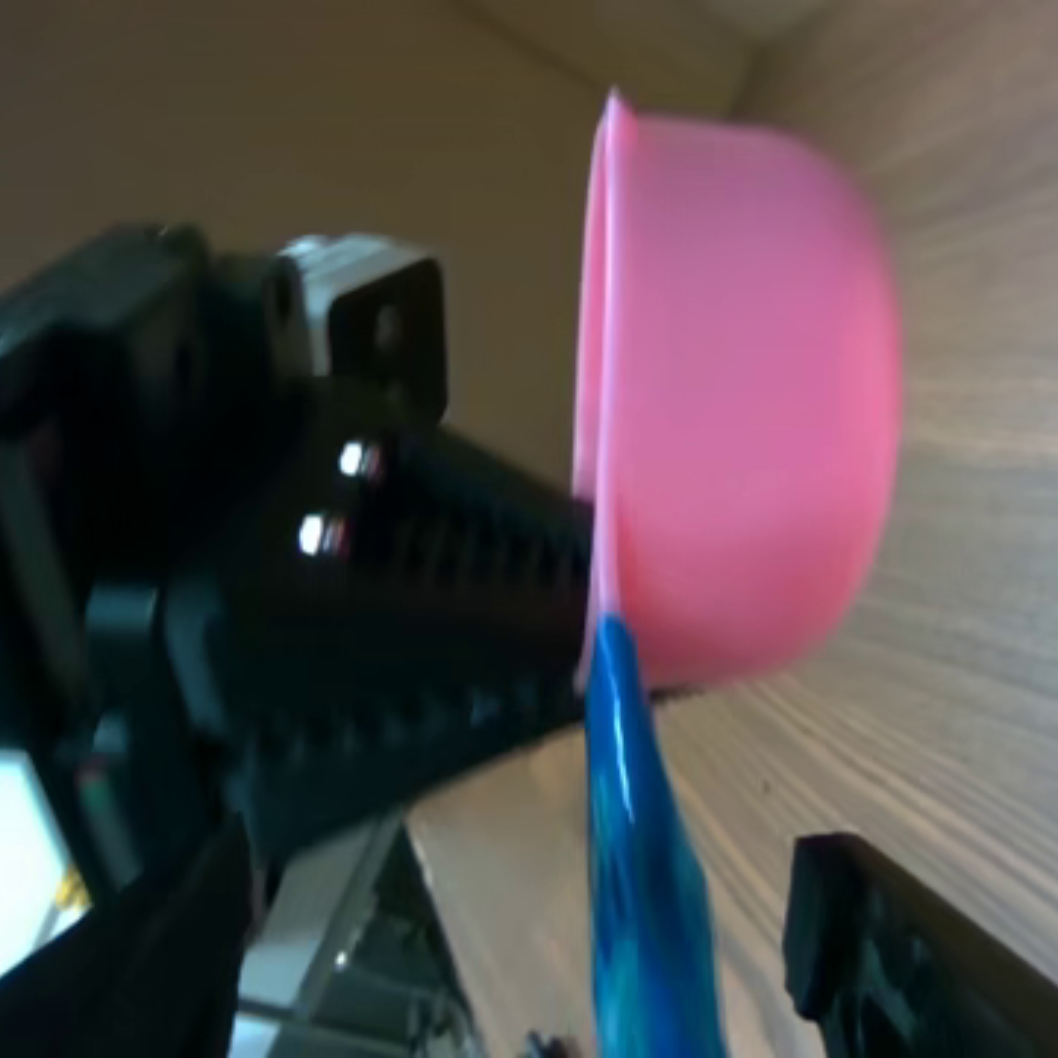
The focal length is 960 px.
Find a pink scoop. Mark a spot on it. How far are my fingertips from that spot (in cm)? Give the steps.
Where the fingertips would meet: pixel (532, 876), depth: about 9.5 cm
Pink scoop: pixel (736, 342), depth: about 10.3 cm
Ahead = object depth - fingertip depth = 10.3 - 9.5 = 0.8 cm
Right of the fingertips: about 2.2 cm
Down from the fingertips: about -5.5 cm
Straight-line distance = sqrt(ahead^2 + right^2 + down^2) = sqrt(0.8^2 + 2.2^2 + (-5.5)^2) = 6.0 cm
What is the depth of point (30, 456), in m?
0.111
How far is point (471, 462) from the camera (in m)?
0.151
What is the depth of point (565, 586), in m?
0.138
